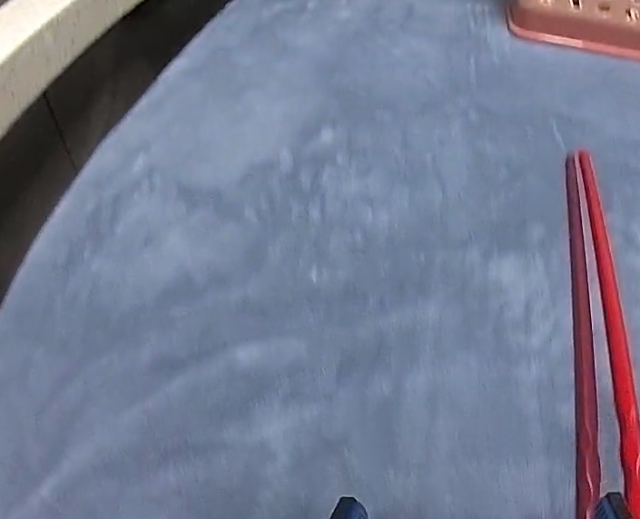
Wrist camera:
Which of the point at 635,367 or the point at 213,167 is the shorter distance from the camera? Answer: the point at 635,367
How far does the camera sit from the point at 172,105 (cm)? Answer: about 32.5 cm
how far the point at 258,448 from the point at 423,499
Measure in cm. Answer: about 5.7 cm
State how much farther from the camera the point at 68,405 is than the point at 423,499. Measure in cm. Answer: about 4.3 cm
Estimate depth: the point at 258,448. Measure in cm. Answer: about 17.8 cm
